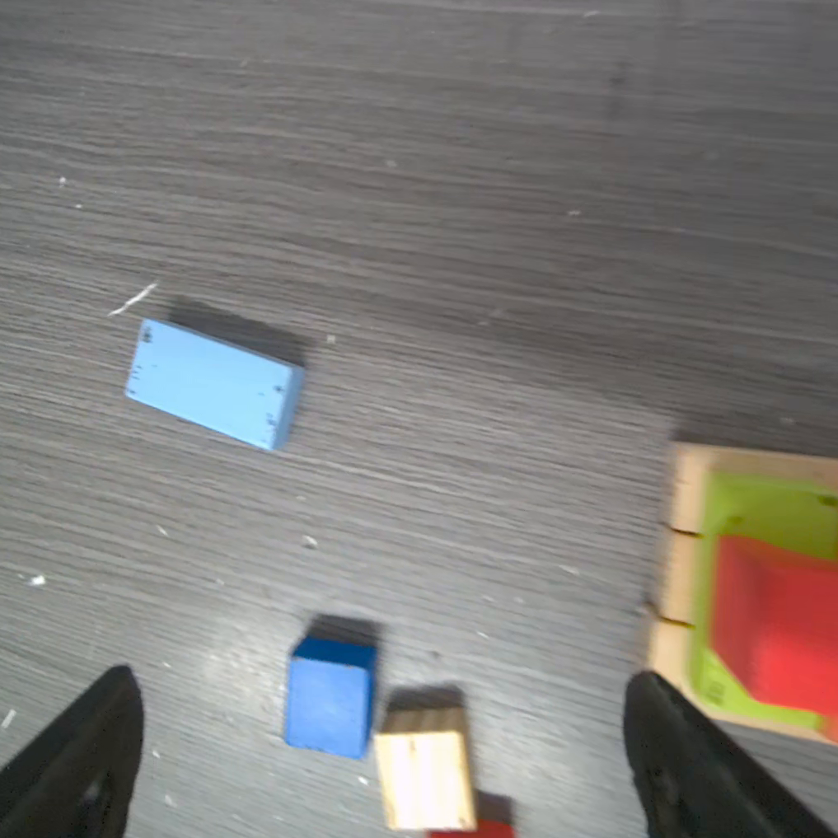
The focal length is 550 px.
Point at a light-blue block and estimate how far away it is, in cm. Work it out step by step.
Pixel: (199, 379)
Edge pixels: (133, 357), (292, 411)
Span in the image = sqrt((292 - 133)^2 + (411 - 357)^2) = 168 px
Actual span ≈ 6.3 cm
Depth = focal length * actual span / span in the image = 550 * 6.3 / 168 = 20.6 cm
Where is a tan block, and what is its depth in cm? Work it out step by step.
Pixel: (419, 746)
Edge pixels: (380, 777), (468, 766)
Span in the image = sqrt((468 - 380)^2 + (777 - 766)^2) = 89 px
Actual span ≈ 3.0 cm
Depth = focal length * actual span / span in the image = 550 * 3.0 / 89 = 18.5 cm
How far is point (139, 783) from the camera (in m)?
0.223
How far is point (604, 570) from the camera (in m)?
0.185
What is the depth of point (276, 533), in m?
0.209
